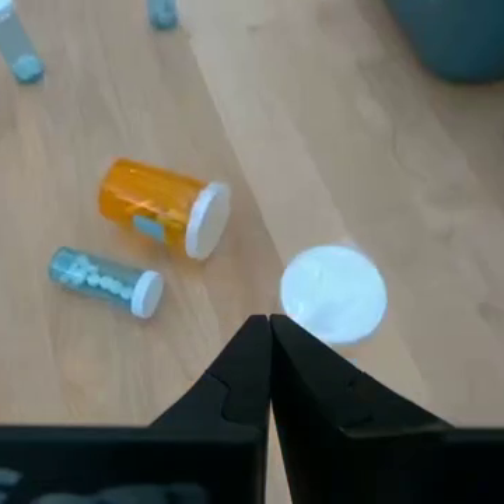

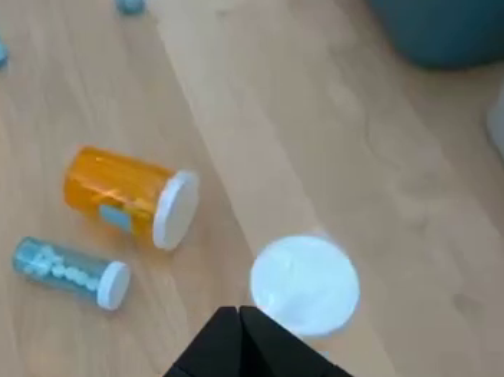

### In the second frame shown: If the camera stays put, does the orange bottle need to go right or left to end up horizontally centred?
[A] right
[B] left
[A] right

